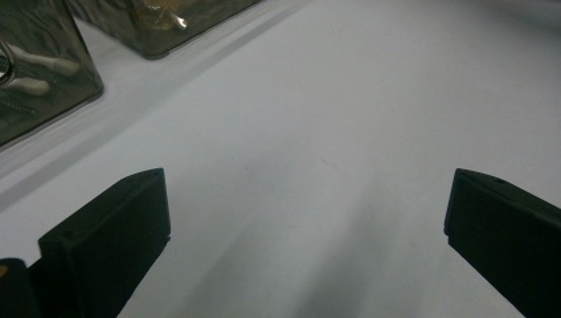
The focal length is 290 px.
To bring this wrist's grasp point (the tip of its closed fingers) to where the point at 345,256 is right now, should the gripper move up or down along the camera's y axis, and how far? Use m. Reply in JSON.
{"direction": "down", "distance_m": 0.036}

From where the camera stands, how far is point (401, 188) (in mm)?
154

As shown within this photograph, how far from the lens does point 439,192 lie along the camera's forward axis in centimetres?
15.5

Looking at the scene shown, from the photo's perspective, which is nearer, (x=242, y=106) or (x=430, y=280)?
(x=430, y=280)

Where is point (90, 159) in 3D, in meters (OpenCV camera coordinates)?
(-0.097, 0.000, 0.146)

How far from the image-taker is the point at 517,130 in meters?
0.19

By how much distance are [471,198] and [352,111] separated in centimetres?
11.6

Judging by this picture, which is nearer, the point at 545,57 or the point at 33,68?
the point at 33,68

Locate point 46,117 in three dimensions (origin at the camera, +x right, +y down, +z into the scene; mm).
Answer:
(-125, -23, 153)

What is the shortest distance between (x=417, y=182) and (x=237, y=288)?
10.9 cm

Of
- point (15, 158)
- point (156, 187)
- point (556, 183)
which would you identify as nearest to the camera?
point (156, 187)

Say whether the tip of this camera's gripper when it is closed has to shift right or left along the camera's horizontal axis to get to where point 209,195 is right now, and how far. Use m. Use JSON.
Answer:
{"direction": "left", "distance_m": 0.044}

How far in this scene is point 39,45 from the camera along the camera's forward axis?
5.22 inches

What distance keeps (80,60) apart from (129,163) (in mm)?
63

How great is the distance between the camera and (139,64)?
7.53 inches

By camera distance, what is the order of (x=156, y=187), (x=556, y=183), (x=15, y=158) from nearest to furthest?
(x=156, y=187), (x=15, y=158), (x=556, y=183)

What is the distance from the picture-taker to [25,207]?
0.421 feet

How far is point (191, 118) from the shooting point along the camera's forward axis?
0.17 metres

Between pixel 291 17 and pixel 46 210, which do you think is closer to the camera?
pixel 46 210

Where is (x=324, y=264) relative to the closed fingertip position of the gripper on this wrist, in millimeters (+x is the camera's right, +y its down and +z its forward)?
(10, 39, 13)

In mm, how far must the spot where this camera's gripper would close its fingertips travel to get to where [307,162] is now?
45

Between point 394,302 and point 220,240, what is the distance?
0.08m

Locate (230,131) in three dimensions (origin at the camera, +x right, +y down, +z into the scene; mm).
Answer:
(-29, -16, 165)

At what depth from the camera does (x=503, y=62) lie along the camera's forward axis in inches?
9.33

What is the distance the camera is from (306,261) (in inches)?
4.98

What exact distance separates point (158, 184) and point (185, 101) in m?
0.11

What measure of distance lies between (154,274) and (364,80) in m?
0.18
